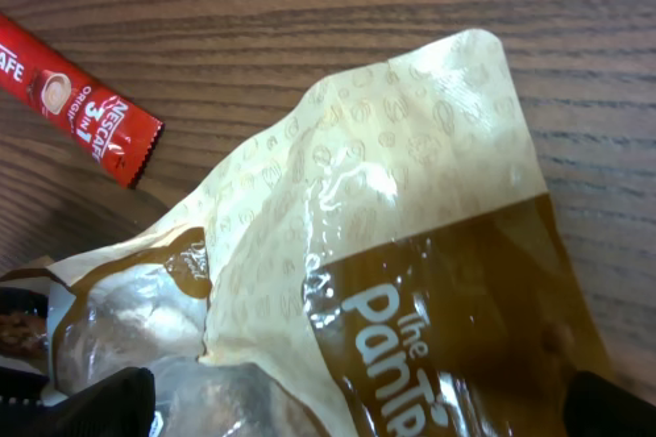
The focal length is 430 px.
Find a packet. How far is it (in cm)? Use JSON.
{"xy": [112, 129], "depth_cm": 18.5}
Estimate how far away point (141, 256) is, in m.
0.159
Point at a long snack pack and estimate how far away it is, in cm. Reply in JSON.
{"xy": [353, 274], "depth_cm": 11.5}
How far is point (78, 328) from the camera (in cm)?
16.1
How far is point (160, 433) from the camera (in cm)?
13.6
